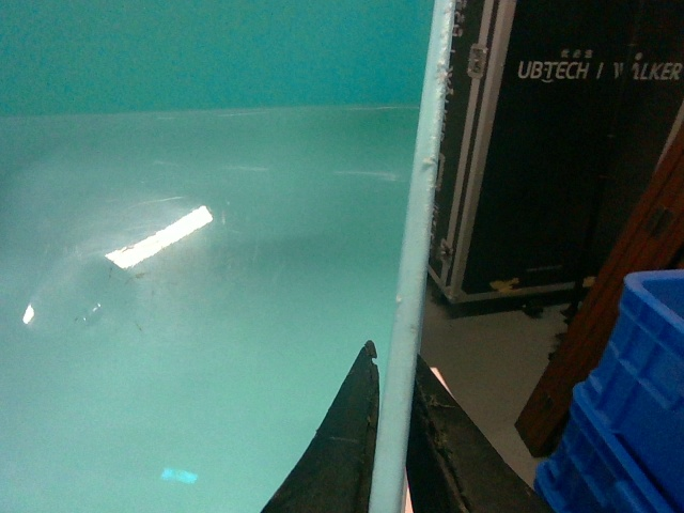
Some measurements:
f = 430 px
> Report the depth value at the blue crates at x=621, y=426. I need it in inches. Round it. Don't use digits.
nineteen inches
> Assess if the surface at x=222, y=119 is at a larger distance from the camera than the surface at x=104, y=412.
yes
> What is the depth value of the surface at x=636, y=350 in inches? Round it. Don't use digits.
eighteen inches
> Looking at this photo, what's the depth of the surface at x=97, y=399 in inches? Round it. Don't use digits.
seven inches
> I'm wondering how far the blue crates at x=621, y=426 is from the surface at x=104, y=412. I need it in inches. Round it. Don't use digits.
twenty-one inches
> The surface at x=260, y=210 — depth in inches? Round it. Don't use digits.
seven inches
